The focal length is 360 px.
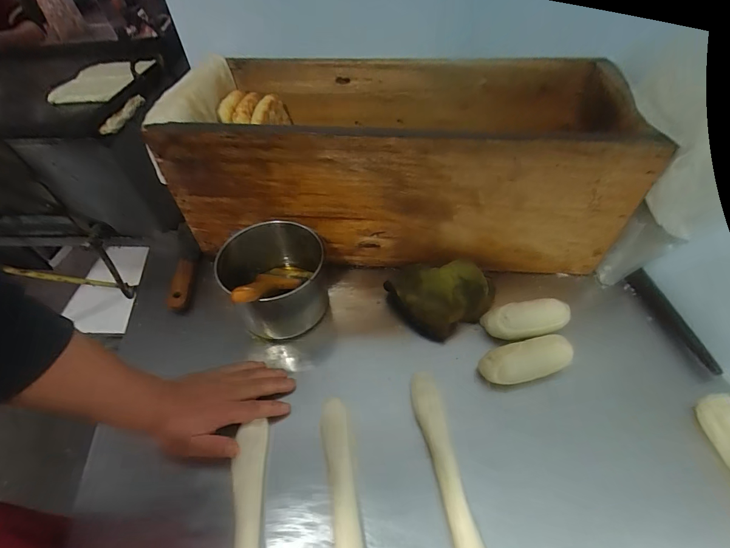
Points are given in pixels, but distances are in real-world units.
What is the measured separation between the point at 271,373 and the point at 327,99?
46.6 centimetres

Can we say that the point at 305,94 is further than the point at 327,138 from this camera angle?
Yes

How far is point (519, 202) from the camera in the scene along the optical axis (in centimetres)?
48.1

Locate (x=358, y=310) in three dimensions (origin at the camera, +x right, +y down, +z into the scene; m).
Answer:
(-0.013, 0.072, 0.705)

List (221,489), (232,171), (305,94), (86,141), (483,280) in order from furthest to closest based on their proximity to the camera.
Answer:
(86,141)
(305,94)
(483,280)
(232,171)
(221,489)

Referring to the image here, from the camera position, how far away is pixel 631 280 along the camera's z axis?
0.55 meters

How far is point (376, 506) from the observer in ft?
1.25

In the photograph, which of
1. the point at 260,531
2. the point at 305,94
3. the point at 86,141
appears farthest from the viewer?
the point at 86,141

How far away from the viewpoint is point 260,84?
0.60 meters

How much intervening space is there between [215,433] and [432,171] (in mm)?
404

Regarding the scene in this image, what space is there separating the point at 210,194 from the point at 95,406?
286mm

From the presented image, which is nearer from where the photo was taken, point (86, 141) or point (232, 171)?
point (232, 171)

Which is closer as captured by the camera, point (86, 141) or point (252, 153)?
point (252, 153)

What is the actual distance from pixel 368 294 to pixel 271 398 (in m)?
0.28

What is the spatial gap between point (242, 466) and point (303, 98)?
55.9cm

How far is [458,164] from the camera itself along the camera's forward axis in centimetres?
44.4

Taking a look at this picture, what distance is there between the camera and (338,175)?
47.0 centimetres

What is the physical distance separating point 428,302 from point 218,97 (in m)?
0.45

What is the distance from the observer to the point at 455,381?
494 mm

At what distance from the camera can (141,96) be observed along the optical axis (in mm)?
739

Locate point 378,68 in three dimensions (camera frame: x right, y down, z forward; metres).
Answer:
(0.019, -0.305, 0.534)

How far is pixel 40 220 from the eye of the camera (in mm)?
832

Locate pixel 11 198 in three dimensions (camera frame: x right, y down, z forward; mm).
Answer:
(-767, -164, 779)
